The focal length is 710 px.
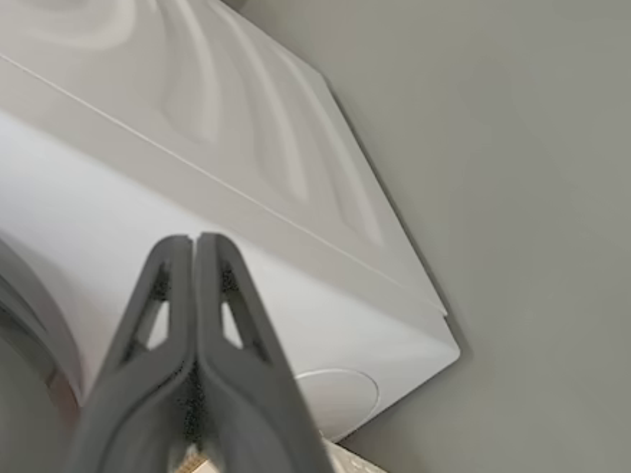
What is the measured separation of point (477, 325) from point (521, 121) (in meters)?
0.19

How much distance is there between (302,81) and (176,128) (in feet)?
1.06

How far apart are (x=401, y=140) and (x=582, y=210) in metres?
0.23

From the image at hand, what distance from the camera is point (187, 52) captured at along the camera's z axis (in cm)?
58.8

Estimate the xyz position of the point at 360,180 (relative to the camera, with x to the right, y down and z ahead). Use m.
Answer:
(0.040, -0.052, 0.680)

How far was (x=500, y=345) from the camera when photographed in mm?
602

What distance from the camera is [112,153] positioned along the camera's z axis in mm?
393

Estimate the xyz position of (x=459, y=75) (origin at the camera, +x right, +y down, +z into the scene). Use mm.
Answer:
(146, -166, 751)

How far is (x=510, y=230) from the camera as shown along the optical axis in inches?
25.11

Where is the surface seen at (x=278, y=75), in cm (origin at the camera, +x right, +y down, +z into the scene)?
(-3.7, -16.5, 72.2)

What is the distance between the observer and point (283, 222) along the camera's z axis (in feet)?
1.64

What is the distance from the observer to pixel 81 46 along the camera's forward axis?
0.45 metres

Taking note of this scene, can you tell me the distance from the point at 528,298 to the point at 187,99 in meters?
0.31

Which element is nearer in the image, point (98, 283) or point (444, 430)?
point (98, 283)

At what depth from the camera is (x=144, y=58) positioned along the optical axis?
0.51 metres

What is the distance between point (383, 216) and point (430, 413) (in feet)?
0.54

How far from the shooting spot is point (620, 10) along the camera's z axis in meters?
0.64

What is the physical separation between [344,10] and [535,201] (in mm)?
435

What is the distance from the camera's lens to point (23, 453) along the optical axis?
467 millimetres
